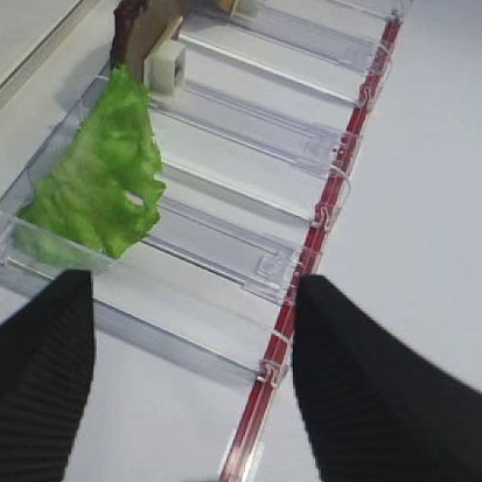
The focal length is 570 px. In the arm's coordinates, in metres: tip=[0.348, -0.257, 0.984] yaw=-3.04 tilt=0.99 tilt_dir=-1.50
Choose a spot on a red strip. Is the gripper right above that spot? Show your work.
Red strip: at (262, 393)
Where the gripper would land: (179, 458)
Gap right in the image: about 0.041 m
Gap up in the image: about 0.031 m
Image right, in the arm's axes = (cos(yaw), sin(yaw)) = (cos(-3.04), sin(-3.04)) = (-0.995, -0.101)
Image up, in the arm's axes = (-sin(yaw), cos(yaw)) = (0.101, -0.995)
Move = gap right * image right + gap up * image up = 0.041 * (-0.995, -0.101) + 0.031 * (0.101, -0.995) = (-0.038, -0.035) m
Target = tip + move = (0.348, -0.257) + (-0.038, -0.035) = (0.310, -0.292) m
Length of the move = sqrt((-0.038)^2 + (-0.035)^2) = 0.052 m
Lined up (within 0.02 m)? 0.052 >= 0.02, so no
